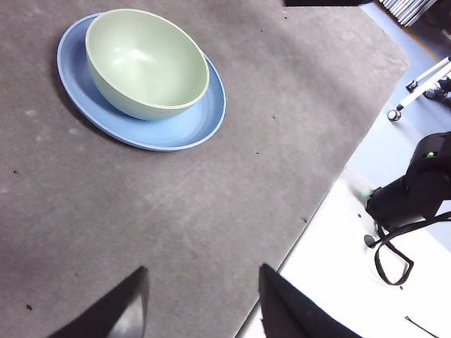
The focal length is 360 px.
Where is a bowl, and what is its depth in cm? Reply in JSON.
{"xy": [148, 69], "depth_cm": 45.9}
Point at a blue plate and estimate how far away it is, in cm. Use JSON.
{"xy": [187, 129], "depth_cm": 43.9}
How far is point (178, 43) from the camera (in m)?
0.440
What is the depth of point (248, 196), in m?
0.437
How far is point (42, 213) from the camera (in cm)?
32.2
